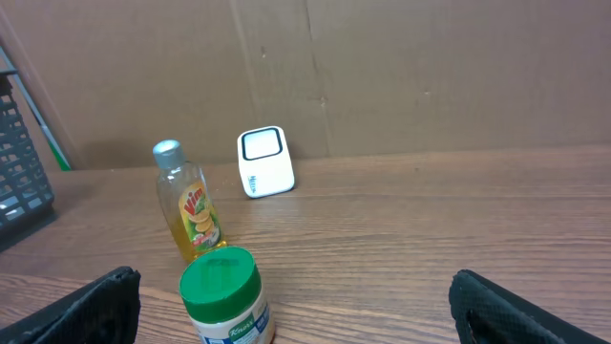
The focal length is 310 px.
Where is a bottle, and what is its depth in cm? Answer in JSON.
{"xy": [189, 213], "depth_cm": 37.2}
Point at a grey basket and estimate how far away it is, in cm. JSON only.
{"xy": [26, 194], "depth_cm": 55.9}
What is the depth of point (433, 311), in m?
0.285
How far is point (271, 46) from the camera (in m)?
0.587
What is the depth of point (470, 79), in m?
0.513
